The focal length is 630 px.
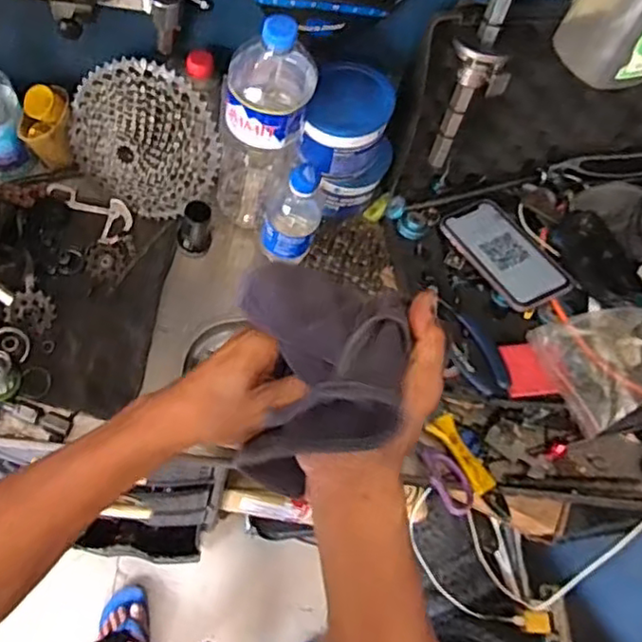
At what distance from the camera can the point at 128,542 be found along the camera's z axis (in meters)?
1.255

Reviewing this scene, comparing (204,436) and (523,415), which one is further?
(523,415)

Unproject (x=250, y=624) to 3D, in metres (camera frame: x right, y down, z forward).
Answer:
(-0.166, 0.635, 1.412)

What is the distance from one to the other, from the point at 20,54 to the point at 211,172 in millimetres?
267

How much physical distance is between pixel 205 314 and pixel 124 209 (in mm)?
178

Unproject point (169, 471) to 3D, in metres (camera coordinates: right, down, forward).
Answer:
(-0.211, 0.198, 0.852)

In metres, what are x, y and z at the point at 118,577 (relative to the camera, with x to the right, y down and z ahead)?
(-0.447, 0.543, 1.364)

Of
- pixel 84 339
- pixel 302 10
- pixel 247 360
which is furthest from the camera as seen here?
pixel 84 339

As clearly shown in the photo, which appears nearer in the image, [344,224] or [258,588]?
[344,224]

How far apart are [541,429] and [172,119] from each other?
54.0 cm

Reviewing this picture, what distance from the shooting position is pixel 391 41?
693 millimetres

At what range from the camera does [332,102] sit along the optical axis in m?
0.686

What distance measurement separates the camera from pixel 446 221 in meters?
0.811

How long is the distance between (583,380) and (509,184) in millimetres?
259

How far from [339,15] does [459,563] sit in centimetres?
102.2

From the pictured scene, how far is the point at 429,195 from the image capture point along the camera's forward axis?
0.821 m

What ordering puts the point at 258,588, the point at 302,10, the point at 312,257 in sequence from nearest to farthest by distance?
the point at 302,10 → the point at 312,257 → the point at 258,588

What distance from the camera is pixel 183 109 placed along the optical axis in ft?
2.224

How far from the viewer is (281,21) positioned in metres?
0.533

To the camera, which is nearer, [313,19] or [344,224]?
[313,19]

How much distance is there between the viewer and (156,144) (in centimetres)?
68.7

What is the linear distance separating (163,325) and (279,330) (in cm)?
34.6

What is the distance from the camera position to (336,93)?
69.7 centimetres
